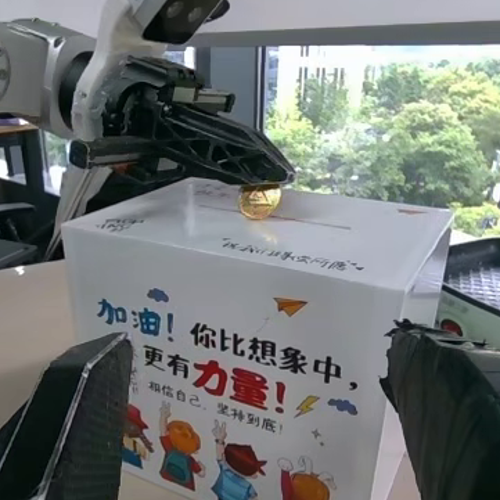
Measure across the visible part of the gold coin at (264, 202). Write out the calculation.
Actual size: about 2.0 cm
Edges: (238, 202), (279, 202)
Size in the image = 279 - 238 = 41 px
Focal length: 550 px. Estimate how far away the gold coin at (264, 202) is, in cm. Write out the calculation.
Distance from the camera = focal length * actual size / size in the image = 550 * 2.0 / 41 = 26.8 cm
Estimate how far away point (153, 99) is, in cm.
28.3
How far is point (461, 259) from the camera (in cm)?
50.5
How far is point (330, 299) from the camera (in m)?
0.209
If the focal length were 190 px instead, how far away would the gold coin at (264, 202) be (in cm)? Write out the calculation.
Distance from the camera = focal length * actual size / size in the image = 190 * 2.0 / 41 = 9.3 cm
